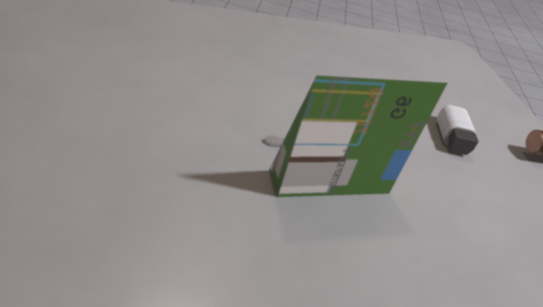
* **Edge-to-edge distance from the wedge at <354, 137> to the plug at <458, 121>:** 0.059 m
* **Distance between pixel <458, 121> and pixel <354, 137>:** 0.114 m
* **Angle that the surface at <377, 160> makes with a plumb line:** 0 degrees
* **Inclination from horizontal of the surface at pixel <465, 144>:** 90 degrees
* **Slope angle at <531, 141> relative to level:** 90 degrees
